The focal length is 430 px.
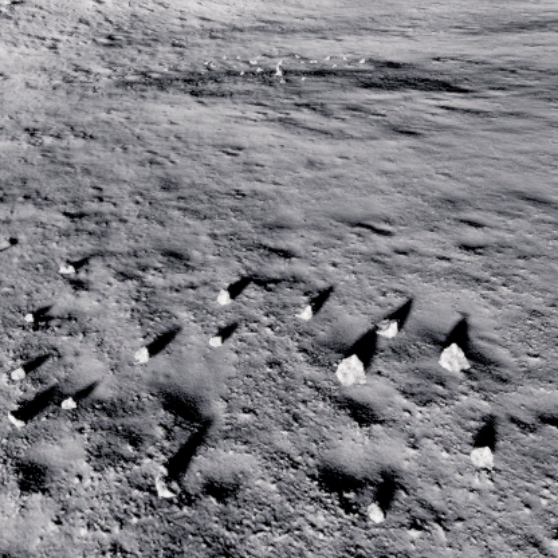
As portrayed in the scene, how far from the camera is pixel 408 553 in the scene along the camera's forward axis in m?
4.11

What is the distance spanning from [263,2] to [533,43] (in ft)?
96.7

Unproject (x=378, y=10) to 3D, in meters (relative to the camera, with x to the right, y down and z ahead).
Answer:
(9.13, -24.90, 42.27)

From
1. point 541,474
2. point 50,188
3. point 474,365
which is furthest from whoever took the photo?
point 50,188

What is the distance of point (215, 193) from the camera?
1147 cm

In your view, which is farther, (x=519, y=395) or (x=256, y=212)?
(x=256, y=212)

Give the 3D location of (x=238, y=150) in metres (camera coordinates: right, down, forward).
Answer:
(-1.38, -4.12, 14.18)

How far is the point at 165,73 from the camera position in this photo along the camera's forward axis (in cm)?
2615

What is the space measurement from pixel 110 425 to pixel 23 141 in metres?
14.8

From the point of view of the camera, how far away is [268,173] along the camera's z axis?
1245 centimetres

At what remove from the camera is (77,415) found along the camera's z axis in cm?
560

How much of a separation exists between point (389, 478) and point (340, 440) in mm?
698

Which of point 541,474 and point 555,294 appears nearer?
point 541,474

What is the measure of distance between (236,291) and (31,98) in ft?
69.0

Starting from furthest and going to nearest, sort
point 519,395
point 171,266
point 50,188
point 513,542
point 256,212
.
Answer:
1. point 50,188
2. point 256,212
3. point 171,266
4. point 519,395
5. point 513,542

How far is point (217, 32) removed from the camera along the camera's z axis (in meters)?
36.4

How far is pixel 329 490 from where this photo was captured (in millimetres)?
4658

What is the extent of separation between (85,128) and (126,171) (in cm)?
580

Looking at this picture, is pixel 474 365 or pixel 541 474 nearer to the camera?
pixel 541 474

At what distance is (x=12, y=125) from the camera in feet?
59.2

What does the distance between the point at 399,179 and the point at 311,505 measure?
919cm

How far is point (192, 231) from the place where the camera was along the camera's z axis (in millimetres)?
9795

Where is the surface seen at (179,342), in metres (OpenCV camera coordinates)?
(-1.62, 1.04, 6.74)
